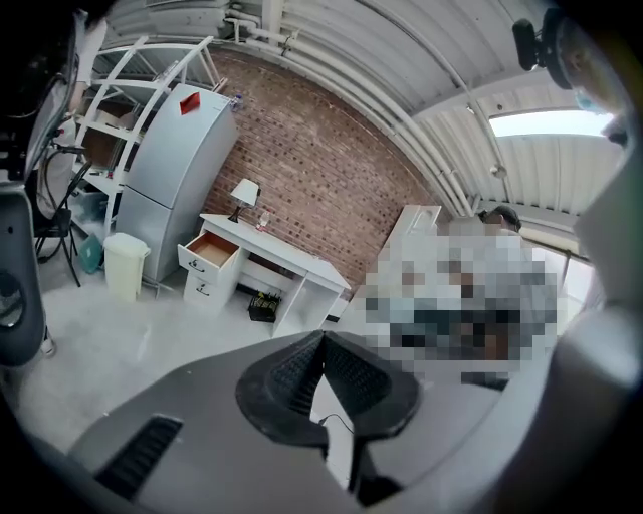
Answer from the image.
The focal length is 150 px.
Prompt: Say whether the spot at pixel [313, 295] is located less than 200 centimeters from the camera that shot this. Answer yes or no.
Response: Yes

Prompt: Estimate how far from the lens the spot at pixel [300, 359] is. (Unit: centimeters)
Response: About 7.7 centimeters from the camera.

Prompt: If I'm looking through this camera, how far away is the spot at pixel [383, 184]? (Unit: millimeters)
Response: 1811 millimeters, roughly.

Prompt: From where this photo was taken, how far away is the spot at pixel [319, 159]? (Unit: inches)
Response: It's roughly 60.1 inches from the lens.

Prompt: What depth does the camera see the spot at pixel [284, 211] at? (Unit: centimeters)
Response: 158.3 centimeters from the camera.

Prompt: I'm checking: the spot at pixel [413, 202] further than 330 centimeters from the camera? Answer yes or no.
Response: No

